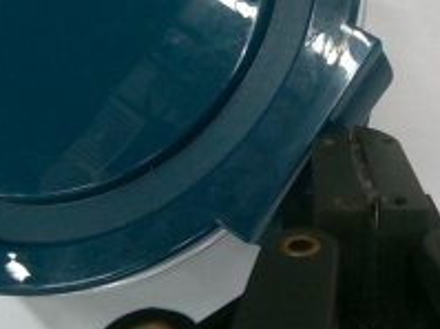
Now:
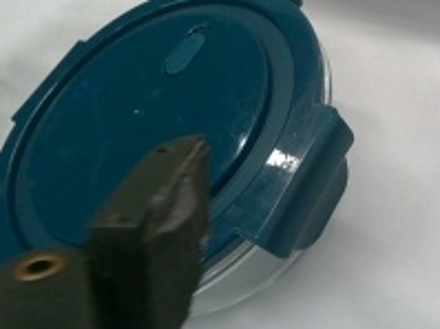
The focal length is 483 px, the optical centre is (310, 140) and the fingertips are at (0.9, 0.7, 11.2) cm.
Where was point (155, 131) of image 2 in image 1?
[88, 18]
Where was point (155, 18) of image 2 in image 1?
out of view
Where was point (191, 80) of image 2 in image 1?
out of view
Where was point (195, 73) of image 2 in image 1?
out of view
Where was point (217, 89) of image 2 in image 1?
out of view
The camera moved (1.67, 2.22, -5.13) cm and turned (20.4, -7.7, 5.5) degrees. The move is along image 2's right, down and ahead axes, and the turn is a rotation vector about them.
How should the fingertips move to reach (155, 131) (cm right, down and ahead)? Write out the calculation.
Same point in image 1: (88, 18)
Lens distortion: small
With the camera's turn undone = (88, 18) rotated by (-20.4, 7.7, -5.5) degrees = (164, 212)
Parallax in y = 212 - 131 = 81 px
Pixels from centre = 212 - 140 = 72 px
Depth = (focal length × move down - pixels from centre × move ahead) / parallax = (483 × 2.22 - 72 × (-5.13)) / 81 = (1072.26 - (-369.36)) / 81 = 1441.62 / 81 = 17.8 cm
Right of the camera = (x - centre x) × depth / focal length = (155 - 310) × 17.8 / 483 = -5.7 cm
Down from the camera = (y - centre y) × depth / focal length = (131 - 140) × 17.8 / 483 = -0.3 cm
From the fingertips = (right, down, depth) - fingertips = (-5.7, -0.3, 17.8) - (0.9, 0.7, 11.2) = (-6.6, -1.0, 6.6) cm
Would closing now pinch that exact spot? no
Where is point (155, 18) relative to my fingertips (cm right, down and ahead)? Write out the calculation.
Same point in image 1: out of view, so can't triangulate
Depth by eye ≈ 21.9 cm
Right of the camera = (x - centre x) × depth / focal length = (155 - 310) × 21.9 / 483 = -7.0 cm
Down from the camera = (y - centre y) × depth / focal length = (18 - 140) × 21.9 / 483 = -5.5 cm
From the fingertips = (right, down, depth) - fingertips = (-7.0, -5.5, 21.9) - (0.9, 0.7, 11.2) = (-7.9, -6.2, 10.7) cm
Would closing now pinch that exact spot? no
